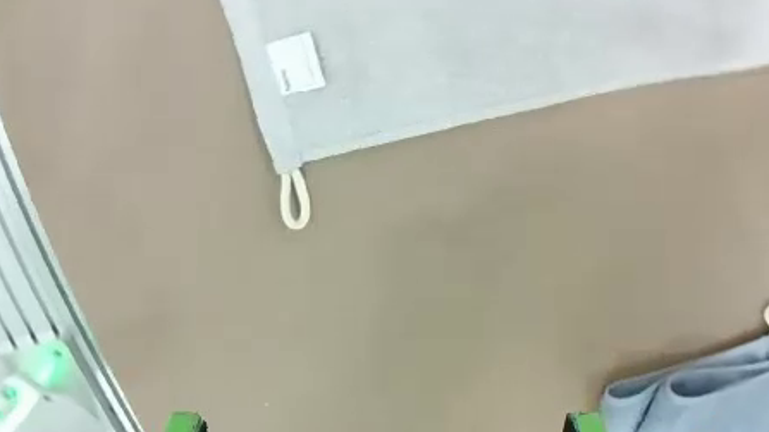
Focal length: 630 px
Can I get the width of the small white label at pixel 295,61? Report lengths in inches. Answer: Close to 1.0 in.
